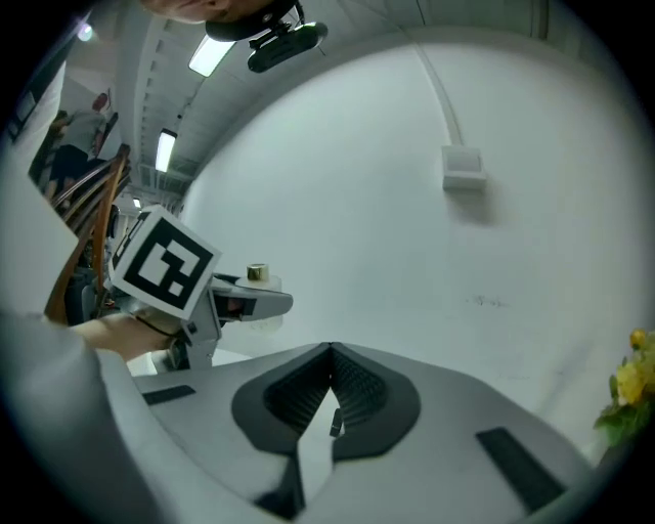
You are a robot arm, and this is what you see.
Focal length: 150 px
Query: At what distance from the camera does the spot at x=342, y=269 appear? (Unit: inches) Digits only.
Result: 15.0
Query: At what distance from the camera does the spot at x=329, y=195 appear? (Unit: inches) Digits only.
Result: 16.6
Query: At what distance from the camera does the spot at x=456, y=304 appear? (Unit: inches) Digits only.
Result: 9.6
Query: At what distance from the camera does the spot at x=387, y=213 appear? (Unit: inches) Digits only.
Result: 13.1
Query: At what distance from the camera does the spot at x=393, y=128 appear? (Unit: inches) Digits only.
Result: 13.1
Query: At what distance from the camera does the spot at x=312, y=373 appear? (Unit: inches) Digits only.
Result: 3.3
